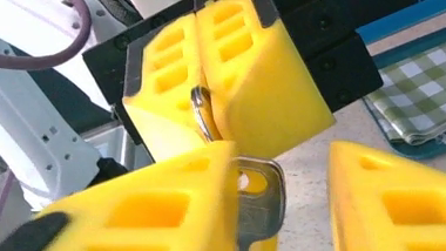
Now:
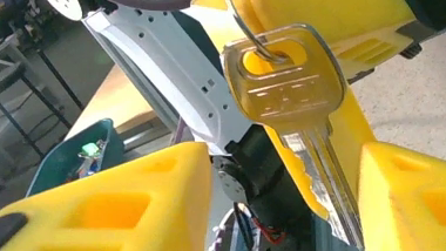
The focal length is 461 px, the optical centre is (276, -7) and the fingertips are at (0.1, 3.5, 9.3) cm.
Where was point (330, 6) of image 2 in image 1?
[277, 119]
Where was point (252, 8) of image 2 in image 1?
[216, 126]
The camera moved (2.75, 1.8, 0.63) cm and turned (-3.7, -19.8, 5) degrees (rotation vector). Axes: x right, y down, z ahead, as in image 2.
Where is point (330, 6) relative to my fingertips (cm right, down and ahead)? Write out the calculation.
Same point in image 1: (277, 119)
Lens distortion: small
Corrected for the turn = (277, 119) rotated by (3.7, 19.8, -5) degrees = (452, 87)
Shift in x = 452 - 330 = 122 px
Pixels from centre = 452 - 276 = 176 px
Depth = (focal length × move right - pixels from centre × move ahead) / shift = (461 × 2.75 - 176 × 0.63) / 122 = (1267.75 - 110.88) / 122 = 1156.87 / 122 = 9.5 cm
Right of the camera = (x - centre x) × depth / focal length = (330 - 276) × 9.5 / 461 = 1.1 cm
Down from the camera = (y - centre y) × depth / focal length = (6 - (-7)) × 9.5 / 461 = 0.3 cm
Offset = (right, down, depth) - fingertips = (1.1, 0.3, 9.5) - (0.1, 3.5, 9.3) = (1.0, -3.2, 0.2) cm
Between the fingers? no
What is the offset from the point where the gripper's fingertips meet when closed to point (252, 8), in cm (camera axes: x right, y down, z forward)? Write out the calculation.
Same point in image 1: (216, 126)
Lens distortion: small
Corrected for the turn = (216, 126) rotated by (3.7, 19.8, -5) degrees = (387, 94)
Shift in x = 387 - 252 = 135 px
Pixels from centre = 387 - 276 = 111 px
Depth = (focal length × move right - pixels from centre × move ahead) / shift = (461 × 2.75 - 111 × 0.63) / 135 = (1267.75 - 69.93) / 135 = 1197.82 / 135 = 8.9 cm
Right of the camera = (x - centre x) × depth / focal length = (252 - 276) × 8.9 / 461 = -0.5 cm
Down from the camera = (y - centre y) × depth / focal length = (8 - (-7)) × 8.9 / 461 = 0.3 cm
Offset = (right, down, depth) - fingertips = (-0.5, 0.3, 8.9) - (0.1, 3.5, 9.3) = (-0.6, -3.2, -0.4) cm
Between the fingers? no
